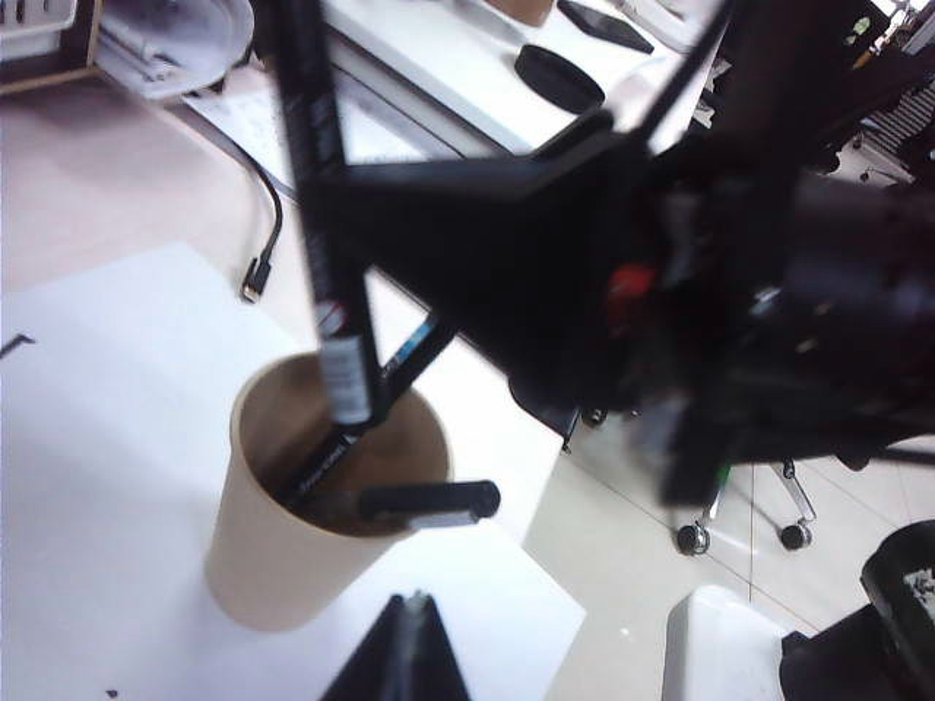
Along the approach direction, how far must the gripper still advance to reach the cup at x=294, y=542? Tell me briefly.
Looking down the gripper's axis, the fingertips are behind the cup at x=294, y=542 by 79mm.
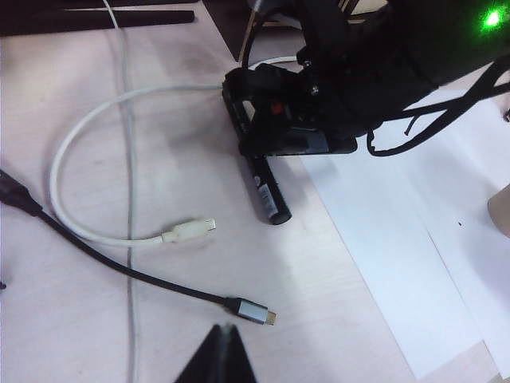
Along the approach direction, how far must the gripper still advance to reach the marker at x=268, y=192? Tell me briefly.
Looking down the gripper's axis, the fingertips are behind the marker at x=268, y=192 by 185mm.
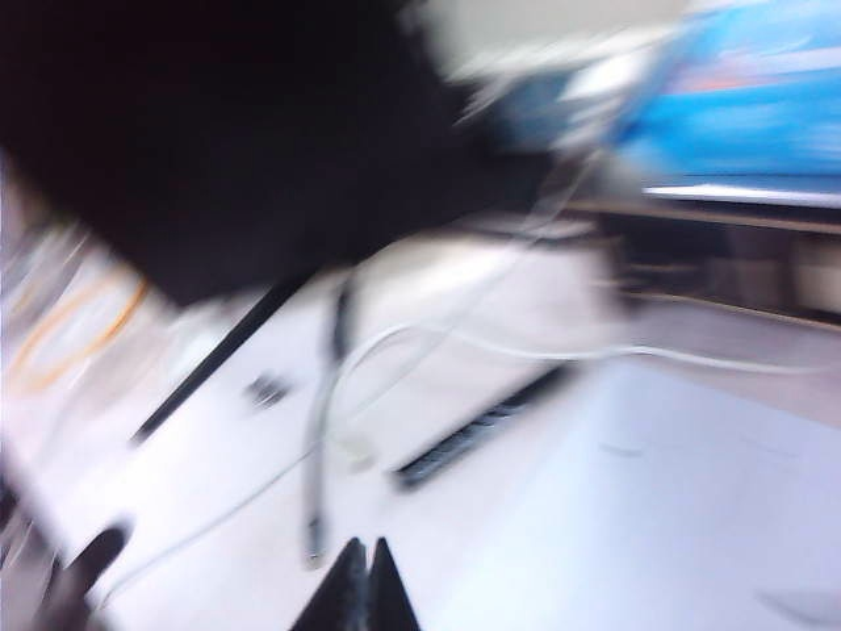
Along the approach direction, how far must the gripper still advance to reach the marker at x=480, y=427? Tell me briefly.
Looking down the gripper's axis, the fingertips are behind the marker at x=480, y=427 by 239mm.
